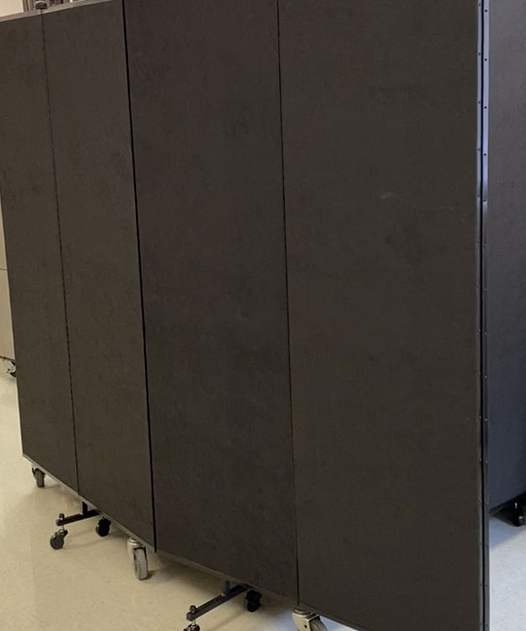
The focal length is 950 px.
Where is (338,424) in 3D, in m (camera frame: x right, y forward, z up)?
(0.20, 2.56, -0.29)

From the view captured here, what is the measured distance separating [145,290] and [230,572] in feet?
3.01

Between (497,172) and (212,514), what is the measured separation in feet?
4.77

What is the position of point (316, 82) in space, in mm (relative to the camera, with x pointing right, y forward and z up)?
(134, 2380, 588)

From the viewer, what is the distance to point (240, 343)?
9.05ft

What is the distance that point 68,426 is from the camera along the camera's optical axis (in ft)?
11.8

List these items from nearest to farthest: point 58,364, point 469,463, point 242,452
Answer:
1. point 469,463
2. point 242,452
3. point 58,364

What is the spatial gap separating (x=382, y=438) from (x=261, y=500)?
20.2 inches

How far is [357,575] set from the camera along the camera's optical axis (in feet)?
8.58

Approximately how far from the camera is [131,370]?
3135 mm

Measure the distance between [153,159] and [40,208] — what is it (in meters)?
0.83

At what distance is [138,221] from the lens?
2.96 meters

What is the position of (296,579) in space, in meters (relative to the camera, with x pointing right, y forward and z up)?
(0.10, 2.78, -0.77)

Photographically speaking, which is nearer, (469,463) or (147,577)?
(469,463)

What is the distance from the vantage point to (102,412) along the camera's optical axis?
3.34m

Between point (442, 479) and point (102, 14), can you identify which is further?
point (102, 14)

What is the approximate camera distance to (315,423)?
2618 millimetres

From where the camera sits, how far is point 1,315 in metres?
5.74

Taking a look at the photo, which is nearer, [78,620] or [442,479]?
[442,479]

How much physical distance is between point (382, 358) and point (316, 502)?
1.64 ft

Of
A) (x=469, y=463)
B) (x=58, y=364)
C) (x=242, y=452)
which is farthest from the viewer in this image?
(x=58, y=364)

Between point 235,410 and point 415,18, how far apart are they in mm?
1245

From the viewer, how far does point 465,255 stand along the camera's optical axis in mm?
2223
